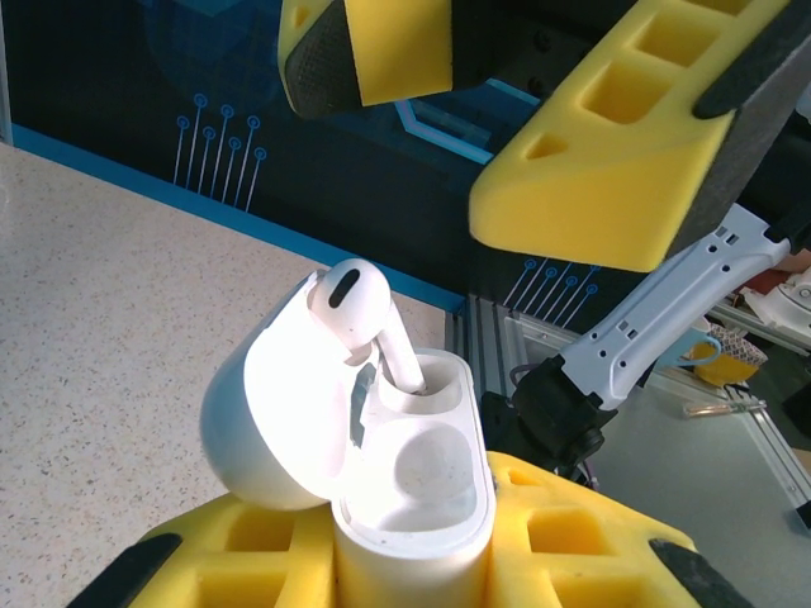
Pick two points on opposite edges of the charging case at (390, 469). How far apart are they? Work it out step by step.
Actual span: about 4.4 cm
Edge pixels: (254, 330), (484, 566)
Span in pixels = sqrt((484 - 254)^2 + (566 - 330)^2) = 330 px
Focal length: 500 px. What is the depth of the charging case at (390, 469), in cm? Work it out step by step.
Distance = focal length * actual span / span in pixels = 500 * 4.4 / 330 = 6.7 cm
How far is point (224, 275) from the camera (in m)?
0.606
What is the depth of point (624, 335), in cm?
42.0
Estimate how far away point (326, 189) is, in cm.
71.2
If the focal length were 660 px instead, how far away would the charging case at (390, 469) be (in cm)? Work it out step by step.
Distance = focal length * actual span / span in pixels = 660 * 4.4 / 330 = 8.8 cm
